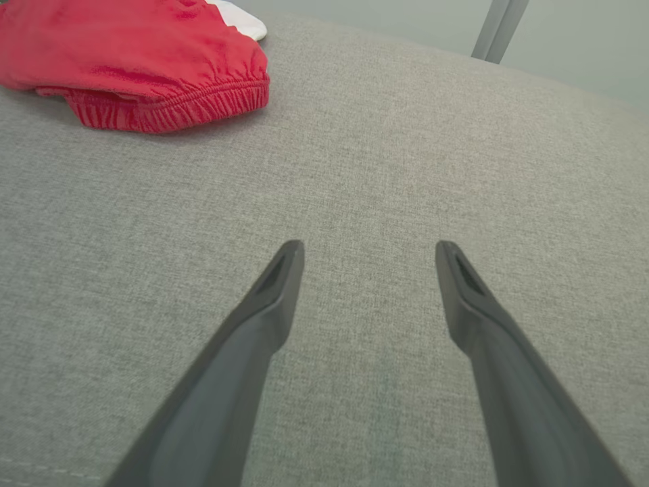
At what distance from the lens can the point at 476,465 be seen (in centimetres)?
12.5

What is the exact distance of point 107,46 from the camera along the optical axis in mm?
180

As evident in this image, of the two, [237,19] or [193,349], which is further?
[237,19]

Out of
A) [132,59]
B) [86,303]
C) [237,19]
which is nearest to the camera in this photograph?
[86,303]

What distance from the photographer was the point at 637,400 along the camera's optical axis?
13.7 cm

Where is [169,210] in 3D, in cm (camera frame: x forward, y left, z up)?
(17.0, 7.6, 1.7)

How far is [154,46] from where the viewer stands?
19.2cm

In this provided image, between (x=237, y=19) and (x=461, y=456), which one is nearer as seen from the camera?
(x=461, y=456)

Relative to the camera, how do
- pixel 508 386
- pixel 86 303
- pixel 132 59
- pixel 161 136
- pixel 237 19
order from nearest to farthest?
pixel 508 386 → pixel 86 303 → pixel 132 59 → pixel 161 136 → pixel 237 19

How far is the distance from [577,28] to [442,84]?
565 mm

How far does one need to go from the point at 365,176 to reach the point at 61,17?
0.672 feet

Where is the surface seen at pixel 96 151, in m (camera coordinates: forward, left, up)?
(0.188, 0.124, 0.051)

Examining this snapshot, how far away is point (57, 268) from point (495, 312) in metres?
0.172

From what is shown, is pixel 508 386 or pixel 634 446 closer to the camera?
pixel 508 386

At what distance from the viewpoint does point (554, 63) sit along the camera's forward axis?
63.0 centimetres

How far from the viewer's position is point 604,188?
0.214 m

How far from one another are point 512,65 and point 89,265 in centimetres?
81.0

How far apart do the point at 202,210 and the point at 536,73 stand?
78.7 centimetres

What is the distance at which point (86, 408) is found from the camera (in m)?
0.128

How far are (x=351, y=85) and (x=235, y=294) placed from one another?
0.640 feet

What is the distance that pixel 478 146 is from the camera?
0.227 metres

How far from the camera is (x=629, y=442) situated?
0.423 feet

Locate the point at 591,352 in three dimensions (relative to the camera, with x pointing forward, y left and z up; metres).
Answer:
(0.147, -0.130, -0.054)
